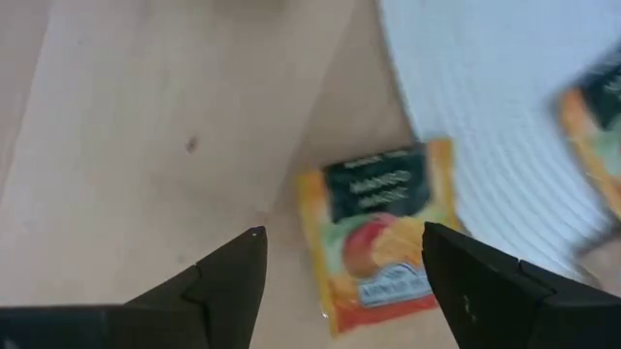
The distance from the fingertips to the tan sachet at (380, 232) is 2.2 cm.
